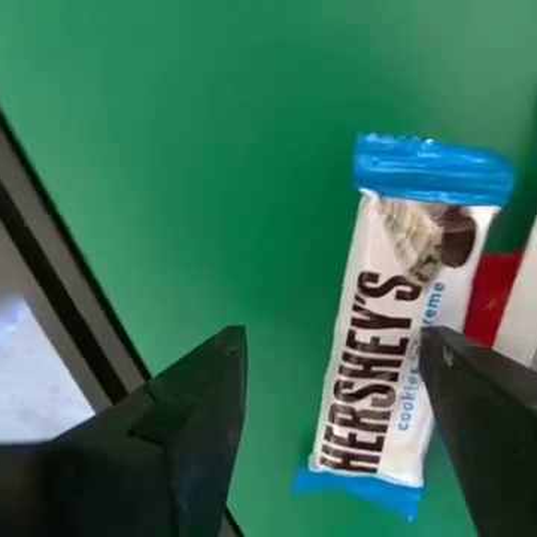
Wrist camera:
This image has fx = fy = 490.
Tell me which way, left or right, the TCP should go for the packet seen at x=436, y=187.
Right.
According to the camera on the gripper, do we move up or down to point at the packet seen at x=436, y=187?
Up.
